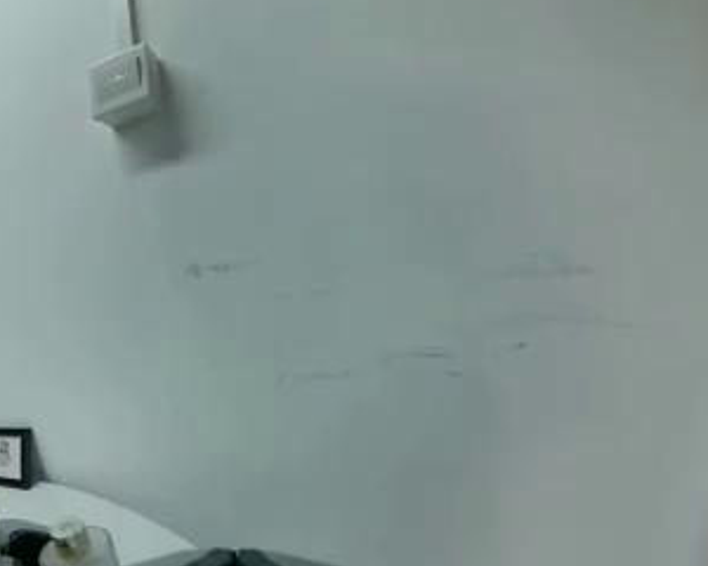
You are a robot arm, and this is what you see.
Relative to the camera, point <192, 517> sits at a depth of 0.413 m.
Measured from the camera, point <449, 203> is 0.435 m away.
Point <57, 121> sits 0.421 m from the camera.
